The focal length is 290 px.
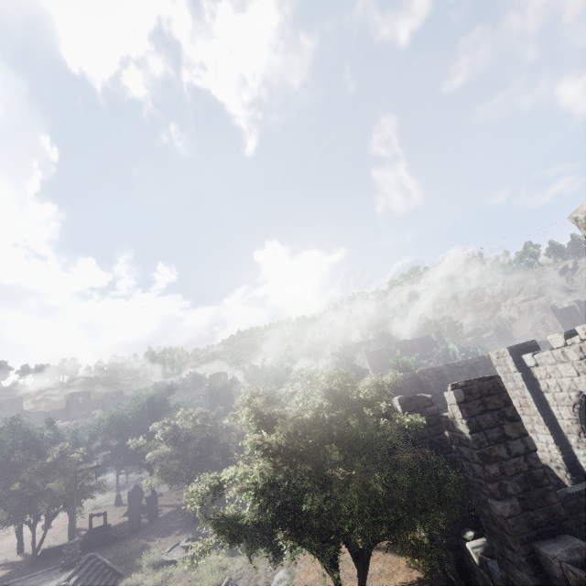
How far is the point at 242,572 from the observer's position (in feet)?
47.3

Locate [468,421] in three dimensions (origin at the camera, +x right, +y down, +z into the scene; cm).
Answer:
(413, 303, 691)

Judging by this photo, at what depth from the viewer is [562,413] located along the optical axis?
10.5m

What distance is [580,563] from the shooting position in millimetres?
5414

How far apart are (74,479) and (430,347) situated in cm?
7872

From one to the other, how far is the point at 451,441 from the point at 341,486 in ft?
11.4

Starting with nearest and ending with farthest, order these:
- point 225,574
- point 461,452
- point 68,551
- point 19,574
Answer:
point 461,452 → point 225,574 → point 68,551 → point 19,574

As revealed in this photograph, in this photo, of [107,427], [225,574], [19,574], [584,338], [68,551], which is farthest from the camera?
[107,427]

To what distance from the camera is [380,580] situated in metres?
11.2

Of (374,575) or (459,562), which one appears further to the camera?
(374,575)

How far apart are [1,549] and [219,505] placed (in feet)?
71.9

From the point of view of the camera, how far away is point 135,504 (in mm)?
26250

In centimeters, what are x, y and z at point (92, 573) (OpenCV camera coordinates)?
(-1088, 1527, 1594)

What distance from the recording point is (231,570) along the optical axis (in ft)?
48.7

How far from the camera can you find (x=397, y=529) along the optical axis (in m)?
7.63

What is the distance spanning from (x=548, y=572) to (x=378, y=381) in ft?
17.8

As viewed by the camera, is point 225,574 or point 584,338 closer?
point 584,338

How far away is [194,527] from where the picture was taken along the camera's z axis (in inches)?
925

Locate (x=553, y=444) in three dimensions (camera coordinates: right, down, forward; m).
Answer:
(9.59, 5.58, 10.79)

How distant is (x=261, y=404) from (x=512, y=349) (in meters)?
10.5

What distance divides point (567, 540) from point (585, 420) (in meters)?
6.06

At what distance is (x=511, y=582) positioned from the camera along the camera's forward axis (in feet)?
21.5
